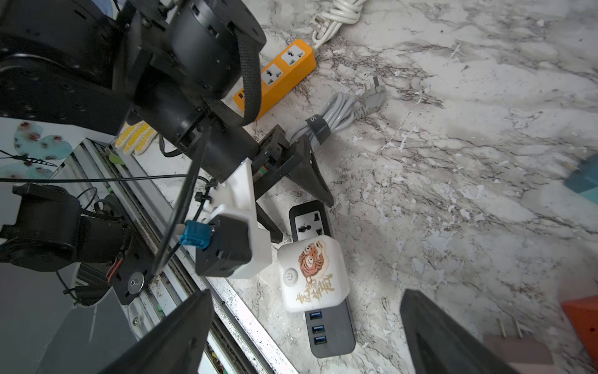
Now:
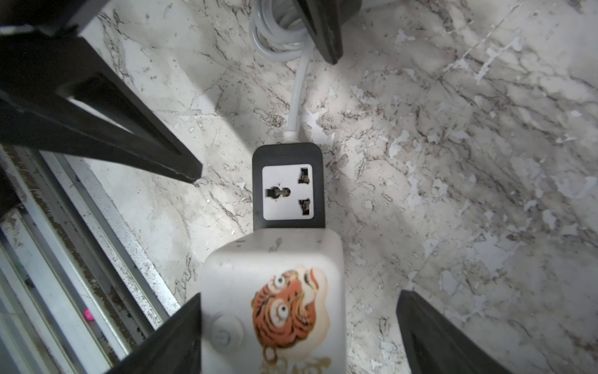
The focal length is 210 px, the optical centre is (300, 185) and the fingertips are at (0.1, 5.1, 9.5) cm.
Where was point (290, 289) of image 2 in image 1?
[312, 251]
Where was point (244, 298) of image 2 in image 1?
[295, 260]
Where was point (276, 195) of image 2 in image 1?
[304, 230]
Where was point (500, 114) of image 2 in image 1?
[418, 164]
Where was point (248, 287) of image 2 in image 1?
[296, 254]
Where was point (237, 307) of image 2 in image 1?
[293, 265]
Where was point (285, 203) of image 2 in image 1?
[309, 233]
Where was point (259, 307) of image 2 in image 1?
[301, 261]
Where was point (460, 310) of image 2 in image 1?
[430, 282]
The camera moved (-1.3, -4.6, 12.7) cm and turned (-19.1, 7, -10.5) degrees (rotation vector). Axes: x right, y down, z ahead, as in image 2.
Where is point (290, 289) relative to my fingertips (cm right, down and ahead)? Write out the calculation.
In image 1: (312, 251)
Lens distortion: small
Corrected for the turn = (312, 251) rotated by (19.1, -7, 10.5) degrees = (281, 178)
Parallax in y = 178 − 289 = -111 px
Pixels from centre = 178 − 185 = -7 px
Depth = (focal length × move down − pixels from centre × move ahead) / parallax = (210 × (-4.6) − (-7) × 12.7) / (-111) = (-966 − (-88.9)) / (-111) = -877.1 / (-111) = 7.9 cm
Right of the camera ≈ -0.4 cm
Down from the camera ≈ 3.7 cm
Offset = (right, down, depth) − fingertips = (-0.4, 3.7, 7.9) − (0.1, 5.1, 9.5) = (-0.5, -1.4, -1.6) cm
If I closed now, would that point be between the fingertips? no
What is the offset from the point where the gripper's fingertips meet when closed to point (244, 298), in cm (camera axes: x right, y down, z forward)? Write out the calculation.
In image 1: (295, 260)
Lens distortion: small
Corrected for the turn = (295, 260) rotated by (19.1, -7, 10.5) degrees = (263, 183)
Parallax in y = 183 − 298 = -115 px
Pixels from centre = 183 − 185 = -2 px
Depth = (focal length × move down − pixels from centre × move ahead) / parallax = (210 × (-4.6) − (-2) × 12.7) / (-115) = (-966 − (-25.4)) / (-115) = -940.6 / (-115) = 8.2 cm
Right of the camera ≈ -2.2 cm
Down from the camera ≈ 4.1 cm
Offset = (right, down, depth) − fingertips = (-2.2, 4.1, 8.2) − (0.1, 5.1, 9.5) = (-2.3, -1.0, -1.3) cm
If I closed now, would that point be between the fingertips? maybe
